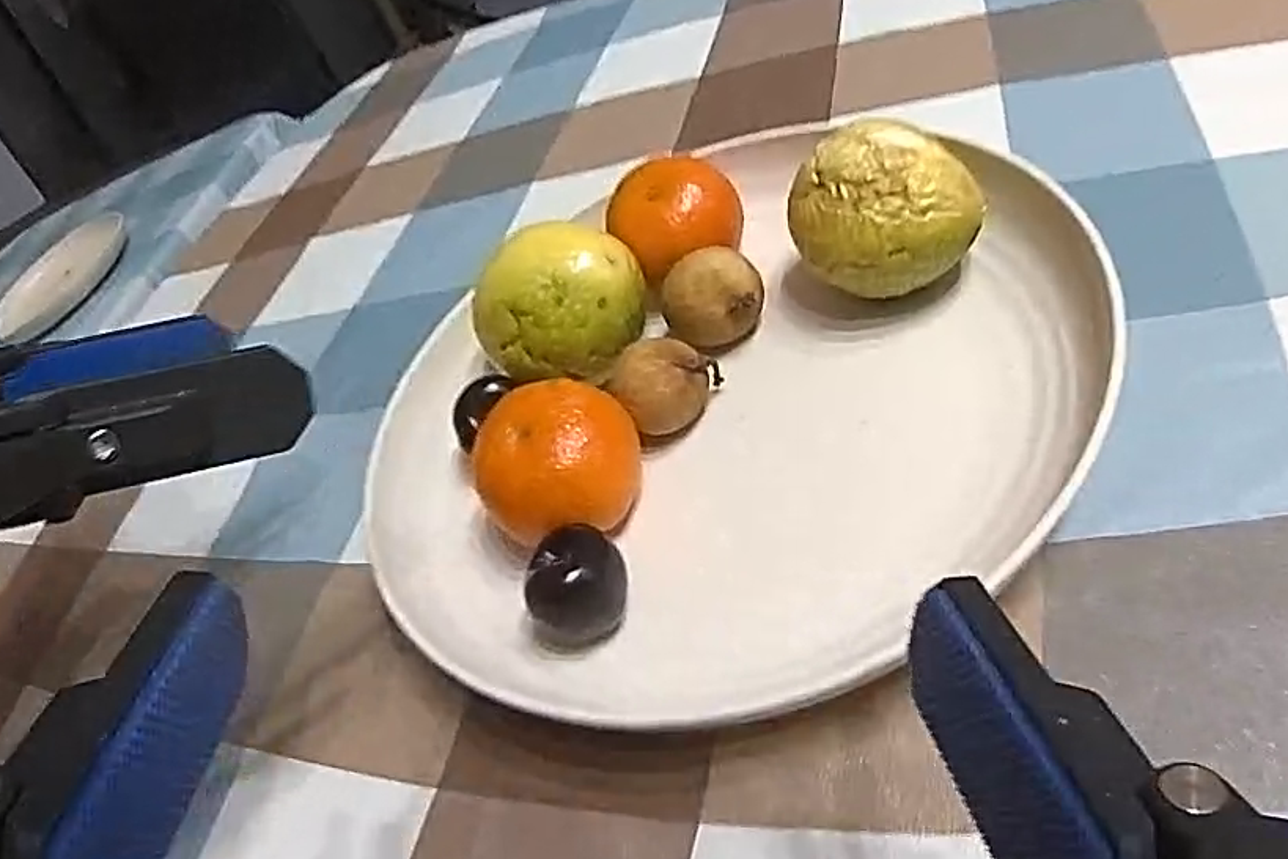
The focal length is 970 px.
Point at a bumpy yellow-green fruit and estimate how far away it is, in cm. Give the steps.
Location: (887, 208)
Endpoints: (812, 153), (954, 265)
Apparent span = sqrt((954 - 812)^2 + (265 - 153)^2) = 181 px
True span: about 5.4 cm
Depth = focal length * true span / apparent span = 970 * 5.4 / 181 = 28.9 cm
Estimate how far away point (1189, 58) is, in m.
0.325
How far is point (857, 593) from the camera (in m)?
0.226
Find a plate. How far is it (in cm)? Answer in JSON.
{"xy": [878, 449], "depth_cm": 25.7}
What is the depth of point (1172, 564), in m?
0.192
